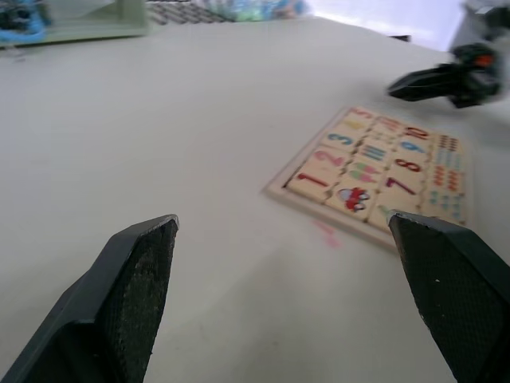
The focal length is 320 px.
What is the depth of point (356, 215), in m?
0.191
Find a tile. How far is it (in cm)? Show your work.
Location: (311, 183)
Endpoints: (295, 174), (329, 189)
Span in pixels = √((329 - 295)² + (189 - 174)²) = 37 px
Physical span ≈ 2.5 cm
Distance from the camera = focal length · physical span / span in pixels = 320 · 2.5 / 37 = 21.6 cm
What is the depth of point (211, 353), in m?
0.118
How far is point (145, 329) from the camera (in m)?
0.072
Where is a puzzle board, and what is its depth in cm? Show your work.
Location: (372, 163)
Endpoints: (301, 151), (470, 207)
Span in pixels = √((470 - 301)² + (207 - 151)²) = 178 px
Physical span ≈ 12.5 cm
Distance from the camera = focal length · physical span / span in pixels = 320 · 12.5 / 178 = 22.5 cm
